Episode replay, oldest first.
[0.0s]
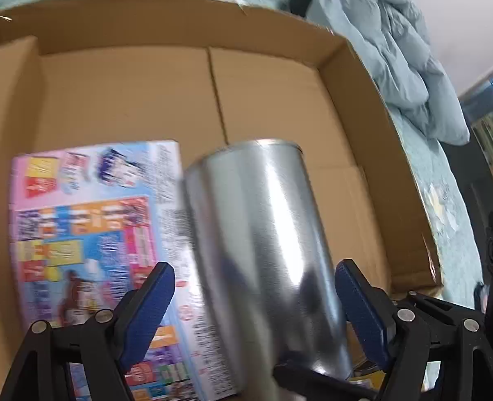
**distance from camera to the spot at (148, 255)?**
0.160 metres.

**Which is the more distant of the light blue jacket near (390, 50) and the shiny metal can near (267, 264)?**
The light blue jacket.

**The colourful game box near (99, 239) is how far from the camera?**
0.148 metres.

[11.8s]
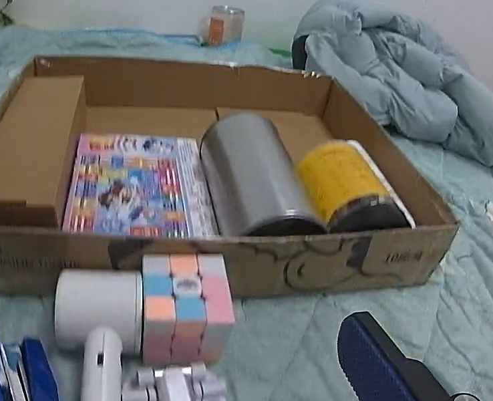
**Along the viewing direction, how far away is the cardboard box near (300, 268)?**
0.338 metres.

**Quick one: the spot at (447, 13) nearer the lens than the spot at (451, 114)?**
No.

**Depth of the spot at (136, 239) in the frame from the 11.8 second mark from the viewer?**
0.284 metres.

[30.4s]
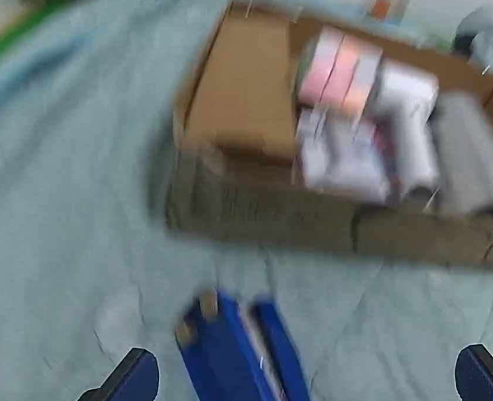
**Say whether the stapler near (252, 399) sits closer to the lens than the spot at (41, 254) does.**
Yes.

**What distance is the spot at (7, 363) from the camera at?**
0.188 metres.

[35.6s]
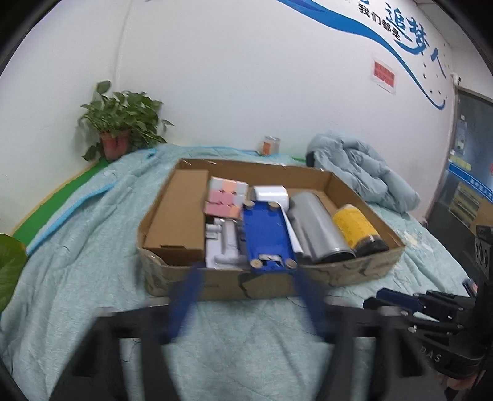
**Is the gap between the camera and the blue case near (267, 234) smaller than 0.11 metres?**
No.

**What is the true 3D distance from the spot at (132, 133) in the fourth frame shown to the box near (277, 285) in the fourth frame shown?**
0.916 metres.

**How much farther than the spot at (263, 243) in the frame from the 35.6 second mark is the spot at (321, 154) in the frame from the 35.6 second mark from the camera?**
0.421 metres.

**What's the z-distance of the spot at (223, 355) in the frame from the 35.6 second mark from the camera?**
0.177 metres.

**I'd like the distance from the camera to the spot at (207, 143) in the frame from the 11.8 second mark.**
0.423 metres.

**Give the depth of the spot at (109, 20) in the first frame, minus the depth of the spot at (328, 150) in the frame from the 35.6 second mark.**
-0.456 metres.

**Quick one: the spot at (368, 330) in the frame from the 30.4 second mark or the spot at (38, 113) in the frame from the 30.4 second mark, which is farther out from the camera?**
The spot at (38, 113) in the frame from the 30.4 second mark.

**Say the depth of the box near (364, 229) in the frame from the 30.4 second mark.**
0.266 metres.

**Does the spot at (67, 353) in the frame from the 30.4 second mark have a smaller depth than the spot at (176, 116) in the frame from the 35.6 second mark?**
Yes.

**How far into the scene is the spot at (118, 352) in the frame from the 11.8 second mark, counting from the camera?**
0.244 metres.

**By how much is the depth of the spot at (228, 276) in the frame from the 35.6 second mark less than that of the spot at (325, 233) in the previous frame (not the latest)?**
0.057 metres.

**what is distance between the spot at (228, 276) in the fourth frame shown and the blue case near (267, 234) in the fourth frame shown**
0.077 metres.

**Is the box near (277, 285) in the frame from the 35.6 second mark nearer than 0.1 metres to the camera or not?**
No.

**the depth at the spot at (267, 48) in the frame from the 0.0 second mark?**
0.303 metres.

